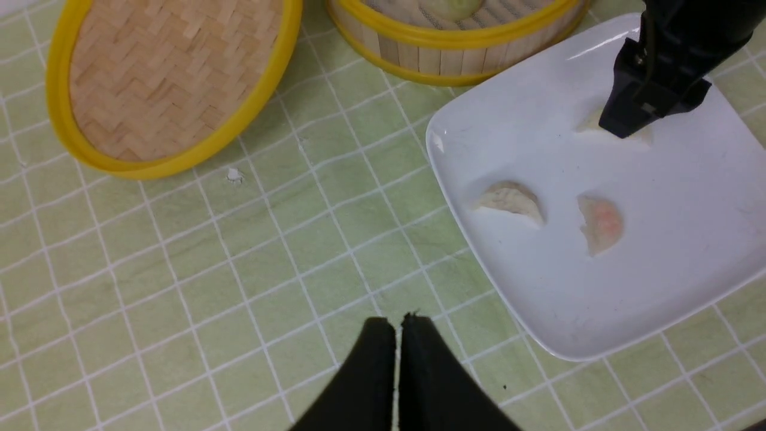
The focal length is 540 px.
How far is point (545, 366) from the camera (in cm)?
41.5
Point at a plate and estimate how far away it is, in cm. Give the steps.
Pixel: (658, 288)
Edge pixels: (540, 53), (682, 319)
Span in pixels = sqrt((682 - 540)^2 + (319 - 53)^2) = 302 px
Physical span ≈ 23.9 cm
Depth = focal length * physical span / span in pixels = 540 * 23.9 / 302 = 42.7 cm
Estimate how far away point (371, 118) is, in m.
0.478
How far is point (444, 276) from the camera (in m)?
0.437
